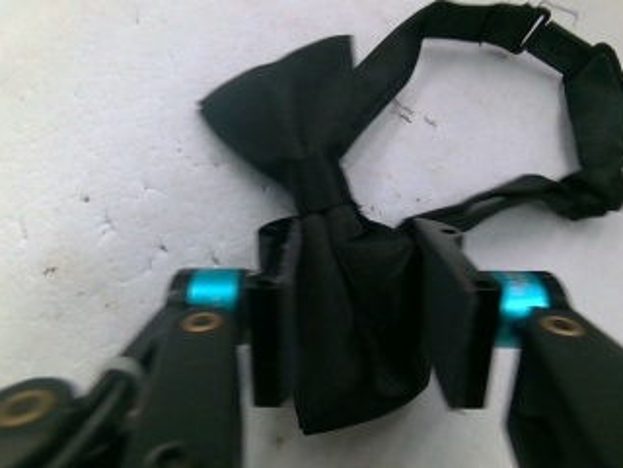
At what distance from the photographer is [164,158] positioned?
11.8 centimetres

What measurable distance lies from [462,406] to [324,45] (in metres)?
0.093

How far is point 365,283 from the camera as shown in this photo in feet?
0.279

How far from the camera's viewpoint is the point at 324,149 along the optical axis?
100 millimetres

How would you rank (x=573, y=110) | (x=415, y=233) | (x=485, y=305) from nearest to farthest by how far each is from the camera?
(x=485, y=305) < (x=415, y=233) < (x=573, y=110)

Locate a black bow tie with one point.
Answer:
(331, 234)

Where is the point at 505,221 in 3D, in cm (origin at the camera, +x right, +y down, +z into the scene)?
(5.7, -0.4, 12.3)

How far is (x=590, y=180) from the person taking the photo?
12.4 centimetres

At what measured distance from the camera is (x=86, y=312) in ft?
0.337

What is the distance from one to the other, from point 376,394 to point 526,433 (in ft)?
0.092

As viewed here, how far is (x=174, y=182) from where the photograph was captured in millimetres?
116

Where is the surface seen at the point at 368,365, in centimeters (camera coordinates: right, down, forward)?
(1.1, 2.6, 8.4)

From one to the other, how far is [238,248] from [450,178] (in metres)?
0.065

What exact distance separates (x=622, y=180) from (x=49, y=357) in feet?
0.538

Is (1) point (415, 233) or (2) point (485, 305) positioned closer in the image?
(2) point (485, 305)

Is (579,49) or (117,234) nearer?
(117,234)

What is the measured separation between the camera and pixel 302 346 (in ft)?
0.271

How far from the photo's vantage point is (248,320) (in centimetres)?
7.1
